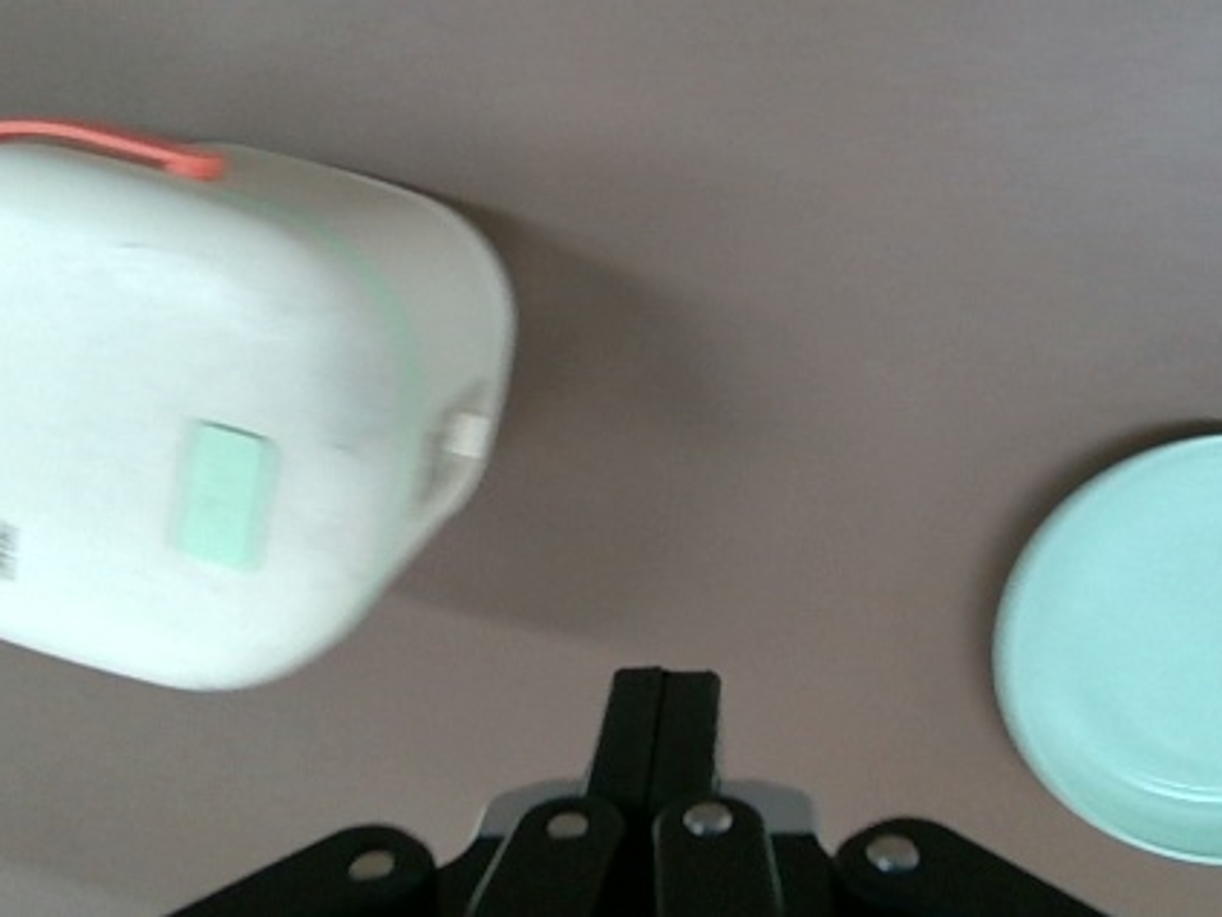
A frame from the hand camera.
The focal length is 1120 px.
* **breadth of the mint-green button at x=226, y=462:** 2.4 cm
